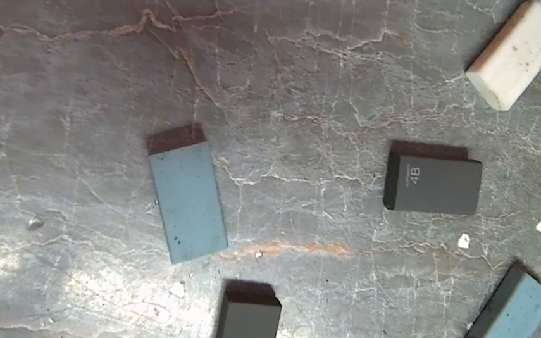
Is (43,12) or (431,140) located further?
(431,140)

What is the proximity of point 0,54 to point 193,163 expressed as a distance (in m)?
0.084

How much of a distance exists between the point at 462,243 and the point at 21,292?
20.6cm

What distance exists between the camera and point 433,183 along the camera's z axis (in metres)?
0.205

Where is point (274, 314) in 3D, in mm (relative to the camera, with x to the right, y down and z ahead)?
(1, 58, 195)

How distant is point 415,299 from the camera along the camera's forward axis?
0.226 metres

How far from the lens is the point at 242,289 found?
0.200 metres

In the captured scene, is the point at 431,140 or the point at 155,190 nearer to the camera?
the point at 155,190

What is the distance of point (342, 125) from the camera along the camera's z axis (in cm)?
19.8

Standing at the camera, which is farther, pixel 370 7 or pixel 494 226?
pixel 494 226

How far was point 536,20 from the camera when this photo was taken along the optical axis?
20.4 cm

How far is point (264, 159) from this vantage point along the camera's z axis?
19.1 centimetres

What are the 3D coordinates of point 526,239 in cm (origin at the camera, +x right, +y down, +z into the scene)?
(13.3, 3.3, 23.8)

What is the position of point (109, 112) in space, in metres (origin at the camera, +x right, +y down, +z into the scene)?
(-0.066, -0.022, 0.169)

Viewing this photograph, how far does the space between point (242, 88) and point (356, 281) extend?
10.3cm

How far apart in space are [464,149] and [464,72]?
36 mm

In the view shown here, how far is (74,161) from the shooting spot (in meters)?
0.169

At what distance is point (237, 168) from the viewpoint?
188 millimetres

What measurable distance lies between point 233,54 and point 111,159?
0.066m

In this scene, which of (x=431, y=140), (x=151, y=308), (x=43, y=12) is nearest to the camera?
(x=43, y=12)

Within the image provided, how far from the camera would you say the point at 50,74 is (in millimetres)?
160

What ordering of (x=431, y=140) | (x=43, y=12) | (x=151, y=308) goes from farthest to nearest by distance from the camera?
(x=431, y=140)
(x=151, y=308)
(x=43, y=12)

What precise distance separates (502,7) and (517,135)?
0.061 metres
